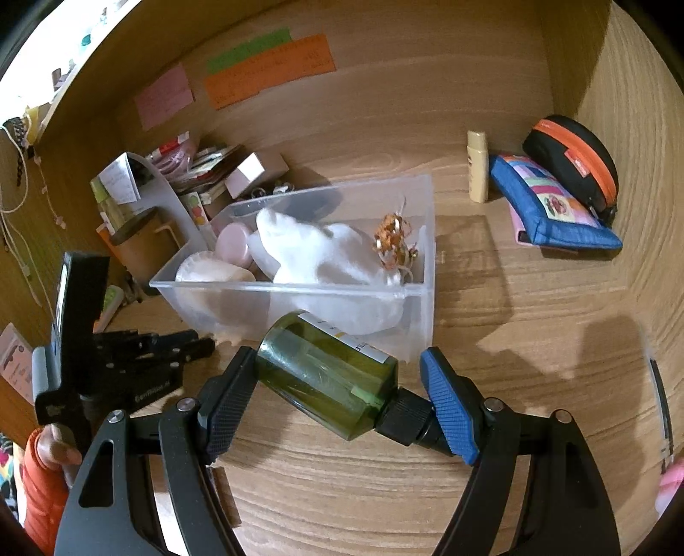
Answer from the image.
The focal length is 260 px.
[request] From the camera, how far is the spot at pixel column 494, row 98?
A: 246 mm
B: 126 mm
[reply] A
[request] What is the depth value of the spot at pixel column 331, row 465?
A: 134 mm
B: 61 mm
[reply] A
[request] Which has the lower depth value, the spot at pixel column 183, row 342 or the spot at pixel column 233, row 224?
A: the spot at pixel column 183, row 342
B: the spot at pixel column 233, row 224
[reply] A
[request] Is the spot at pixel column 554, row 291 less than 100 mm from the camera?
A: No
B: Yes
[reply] A
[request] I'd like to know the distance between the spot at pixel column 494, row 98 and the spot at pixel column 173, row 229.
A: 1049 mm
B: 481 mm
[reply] B
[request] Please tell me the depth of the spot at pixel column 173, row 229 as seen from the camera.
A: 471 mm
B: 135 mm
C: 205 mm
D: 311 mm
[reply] D
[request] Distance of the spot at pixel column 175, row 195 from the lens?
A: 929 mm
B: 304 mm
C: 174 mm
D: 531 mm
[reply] B
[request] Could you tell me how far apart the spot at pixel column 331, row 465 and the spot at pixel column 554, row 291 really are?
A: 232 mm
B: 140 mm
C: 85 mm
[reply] A
